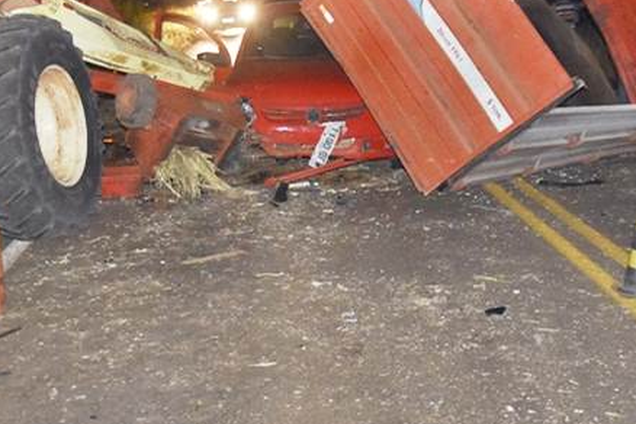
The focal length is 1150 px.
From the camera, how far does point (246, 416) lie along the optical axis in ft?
16.7

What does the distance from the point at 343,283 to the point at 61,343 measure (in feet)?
6.32

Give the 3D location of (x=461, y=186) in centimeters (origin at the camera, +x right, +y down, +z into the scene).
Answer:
(119, -21, 968)

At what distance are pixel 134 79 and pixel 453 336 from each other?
412 cm

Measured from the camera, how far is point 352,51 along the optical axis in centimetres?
945

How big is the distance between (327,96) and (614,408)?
5642 mm

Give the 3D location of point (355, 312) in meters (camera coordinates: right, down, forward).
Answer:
(0.21, 0.58, 6.63)

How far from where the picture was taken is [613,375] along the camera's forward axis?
5526 millimetres

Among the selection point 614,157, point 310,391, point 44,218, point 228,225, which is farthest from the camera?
point 614,157

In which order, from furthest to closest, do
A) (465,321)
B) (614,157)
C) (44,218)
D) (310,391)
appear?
(614,157)
(44,218)
(465,321)
(310,391)

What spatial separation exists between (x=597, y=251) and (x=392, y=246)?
140 cm

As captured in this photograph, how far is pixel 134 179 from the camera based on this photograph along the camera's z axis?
378 inches

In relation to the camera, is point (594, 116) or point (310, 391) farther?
point (594, 116)

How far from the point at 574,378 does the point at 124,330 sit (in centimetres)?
245

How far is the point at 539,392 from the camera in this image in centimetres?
531

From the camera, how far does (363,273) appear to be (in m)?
7.48

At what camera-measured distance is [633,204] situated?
972 centimetres

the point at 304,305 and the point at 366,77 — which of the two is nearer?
the point at 304,305

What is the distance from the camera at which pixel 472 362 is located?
5737 millimetres

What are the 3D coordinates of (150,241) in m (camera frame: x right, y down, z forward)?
(-1.26, 0.22, 8.55)

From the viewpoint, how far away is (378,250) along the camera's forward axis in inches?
320

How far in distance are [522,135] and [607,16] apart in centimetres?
351

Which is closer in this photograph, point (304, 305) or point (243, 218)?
point (304, 305)
